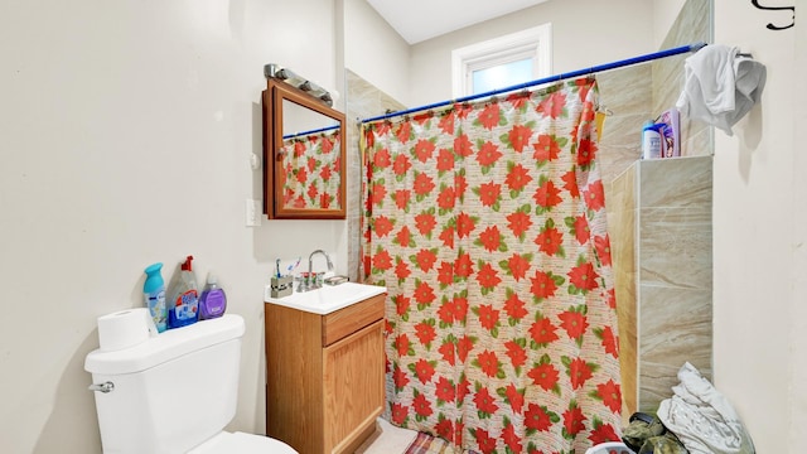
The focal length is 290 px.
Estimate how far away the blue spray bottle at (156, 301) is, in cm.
99.3
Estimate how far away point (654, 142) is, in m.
1.292
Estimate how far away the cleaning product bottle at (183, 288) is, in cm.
107.0
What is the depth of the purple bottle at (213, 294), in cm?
115.0
